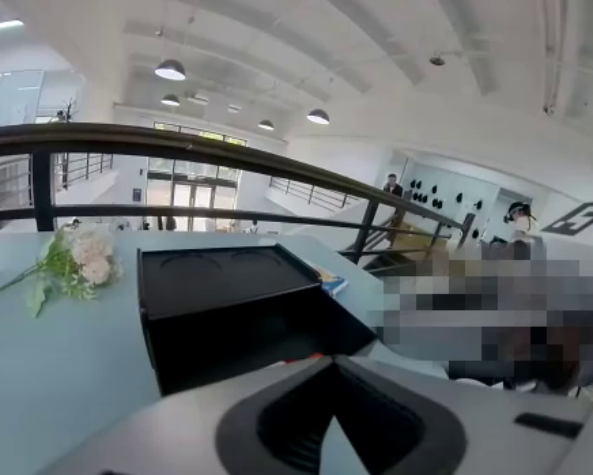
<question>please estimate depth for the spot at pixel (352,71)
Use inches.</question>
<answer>The depth is 154.7 in.</answer>
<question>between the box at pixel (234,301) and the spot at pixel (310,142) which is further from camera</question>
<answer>That would be the spot at pixel (310,142).</answer>
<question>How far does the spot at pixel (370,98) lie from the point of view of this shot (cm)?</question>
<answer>Around 452.3 cm.</answer>
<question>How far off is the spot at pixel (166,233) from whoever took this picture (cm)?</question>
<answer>That's 51.6 cm.</answer>
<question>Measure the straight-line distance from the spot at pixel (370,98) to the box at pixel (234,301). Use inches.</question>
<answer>233.2 in</answer>
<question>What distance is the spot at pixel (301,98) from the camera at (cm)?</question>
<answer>Its depth is about 543.4 cm.</answer>
